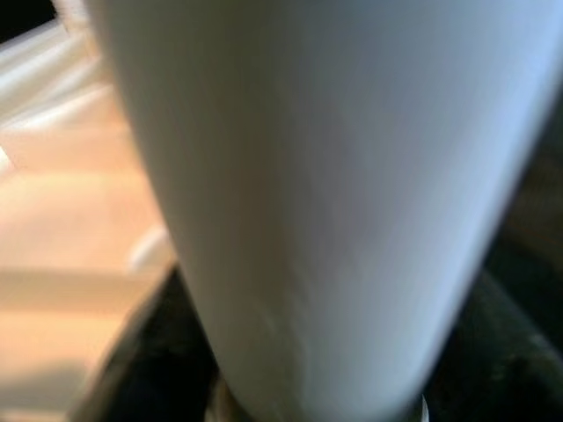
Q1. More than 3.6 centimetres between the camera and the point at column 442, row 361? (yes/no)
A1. Yes

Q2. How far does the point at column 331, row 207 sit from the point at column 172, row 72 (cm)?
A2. 2.8 centimetres

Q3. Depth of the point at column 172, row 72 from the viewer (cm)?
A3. 4.6 centimetres

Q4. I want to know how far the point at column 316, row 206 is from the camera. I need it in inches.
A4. 2.0 inches

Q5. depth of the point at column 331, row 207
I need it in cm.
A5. 5.1 centimetres

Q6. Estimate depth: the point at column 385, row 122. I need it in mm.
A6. 46 millimetres

